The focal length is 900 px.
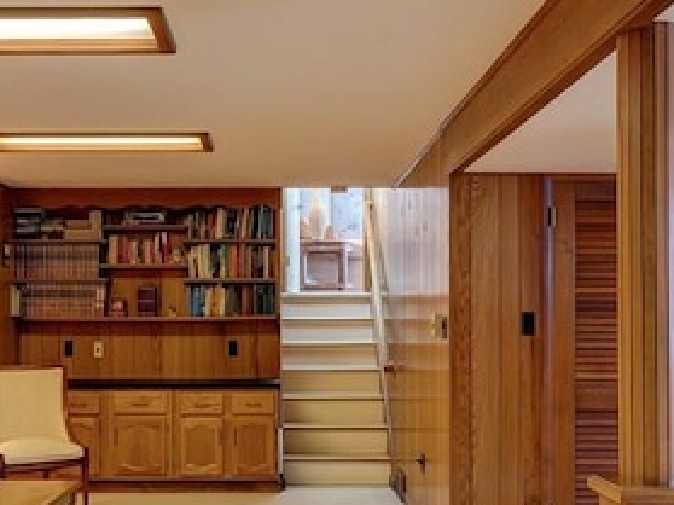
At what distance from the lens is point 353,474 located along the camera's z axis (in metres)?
6.67

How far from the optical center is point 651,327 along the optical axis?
232cm

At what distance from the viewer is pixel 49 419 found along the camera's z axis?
5.52 meters

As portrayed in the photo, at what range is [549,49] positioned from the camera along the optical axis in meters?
2.96

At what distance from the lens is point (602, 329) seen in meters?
4.78

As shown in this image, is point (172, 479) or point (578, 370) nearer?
point (578, 370)

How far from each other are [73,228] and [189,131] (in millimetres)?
2315

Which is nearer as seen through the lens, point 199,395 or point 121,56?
point 121,56

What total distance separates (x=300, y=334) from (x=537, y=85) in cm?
486

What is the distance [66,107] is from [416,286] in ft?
8.59

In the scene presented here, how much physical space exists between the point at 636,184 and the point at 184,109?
237 cm

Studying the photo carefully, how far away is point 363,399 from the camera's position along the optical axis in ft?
23.3

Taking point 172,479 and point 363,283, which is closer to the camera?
point 172,479

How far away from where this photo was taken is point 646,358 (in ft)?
7.60

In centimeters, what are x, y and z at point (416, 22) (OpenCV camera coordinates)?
(24, -74, 307)

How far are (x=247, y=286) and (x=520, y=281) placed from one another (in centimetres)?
259

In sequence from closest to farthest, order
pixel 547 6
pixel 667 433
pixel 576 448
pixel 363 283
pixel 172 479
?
pixel 667 433, pixel 547 6, pixel 576 448, pixel 172 479, pixel 363 283

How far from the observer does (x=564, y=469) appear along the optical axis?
15.3 feet

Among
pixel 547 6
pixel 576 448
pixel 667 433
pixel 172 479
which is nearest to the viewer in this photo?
pixel 667 433

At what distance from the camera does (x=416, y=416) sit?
5655 millimetres

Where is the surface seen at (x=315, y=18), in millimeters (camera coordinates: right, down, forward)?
(-80, -742, 2979)

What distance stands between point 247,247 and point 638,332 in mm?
4630

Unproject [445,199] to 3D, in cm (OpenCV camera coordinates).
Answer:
(54, -26, 480)
